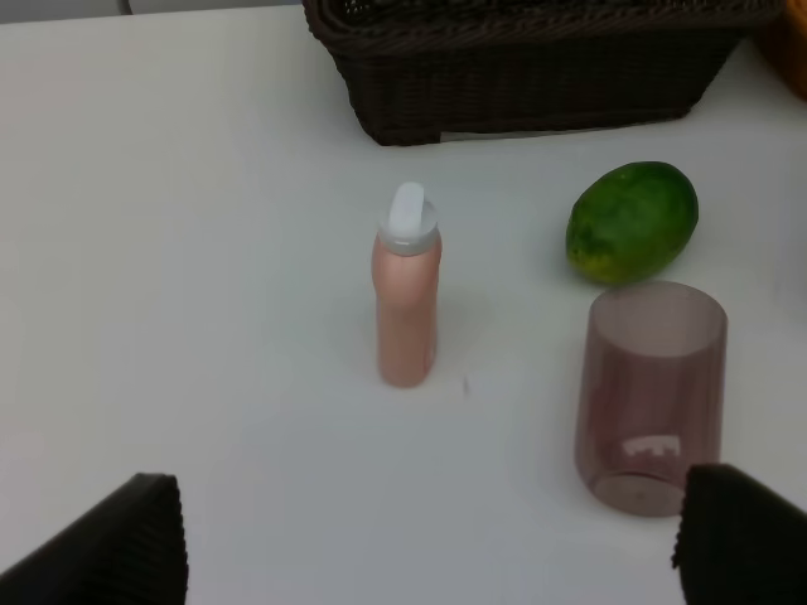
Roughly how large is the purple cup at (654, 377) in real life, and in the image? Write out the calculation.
Real span ≈ 10.9 cm
Edge pixels: (640, 516), (664, 282)
Span in the image = √((664 - 640)² + (516 - 282)²) = 235 px
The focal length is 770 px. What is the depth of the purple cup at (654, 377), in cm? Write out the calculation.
Depth = focal length × real span / span in the image = 770 × 10.9 / 235 = 35.7 cm
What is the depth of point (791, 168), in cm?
50.5
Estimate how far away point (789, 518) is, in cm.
9.0
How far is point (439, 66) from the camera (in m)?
0.468
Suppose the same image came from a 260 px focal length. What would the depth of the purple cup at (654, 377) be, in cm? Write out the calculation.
Depth = focal length × real span / span in the image = 260 × 10.9 / 235 = 12.1 cm
